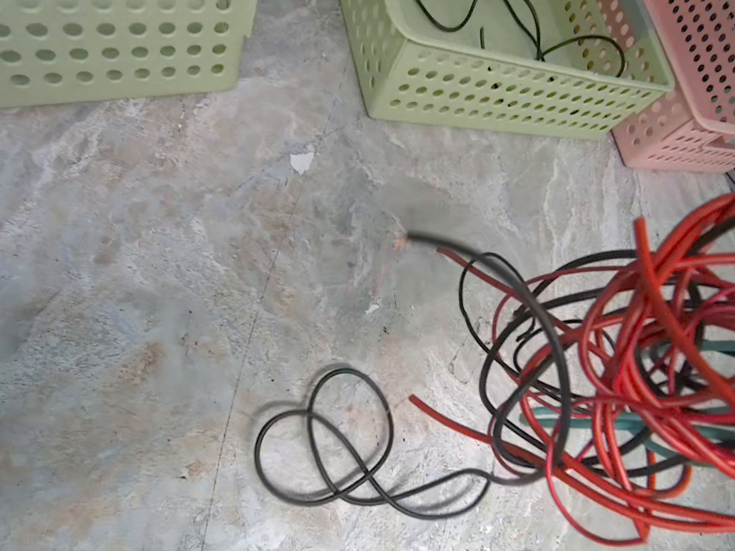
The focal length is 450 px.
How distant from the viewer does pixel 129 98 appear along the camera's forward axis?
0.302 metres

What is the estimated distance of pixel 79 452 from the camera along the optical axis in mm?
225

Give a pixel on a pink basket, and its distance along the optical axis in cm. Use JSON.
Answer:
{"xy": [693, 50], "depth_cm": 59.0}

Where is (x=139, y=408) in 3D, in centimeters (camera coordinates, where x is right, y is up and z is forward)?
(-12.0, -6.7, 24.1)

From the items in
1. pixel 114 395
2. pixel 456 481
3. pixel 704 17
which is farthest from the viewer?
pixel 704 17

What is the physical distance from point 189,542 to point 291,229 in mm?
183

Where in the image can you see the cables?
[665,380]

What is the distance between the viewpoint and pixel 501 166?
410 mm

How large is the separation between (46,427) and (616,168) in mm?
525

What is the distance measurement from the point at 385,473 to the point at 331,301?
0.110 meters

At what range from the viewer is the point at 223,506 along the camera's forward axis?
236mm

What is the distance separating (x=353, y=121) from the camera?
0.365 metres

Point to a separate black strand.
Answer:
(513,0)

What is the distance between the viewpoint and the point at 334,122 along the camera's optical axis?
1.178ft

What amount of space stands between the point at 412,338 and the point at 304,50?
231mm

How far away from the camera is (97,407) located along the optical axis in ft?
0.770

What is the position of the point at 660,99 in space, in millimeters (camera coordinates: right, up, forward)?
(288, 159, 436)

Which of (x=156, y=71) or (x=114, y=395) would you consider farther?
(x=156, y=71)

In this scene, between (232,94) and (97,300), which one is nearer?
(97,300)

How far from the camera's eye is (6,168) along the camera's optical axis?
0.265 m
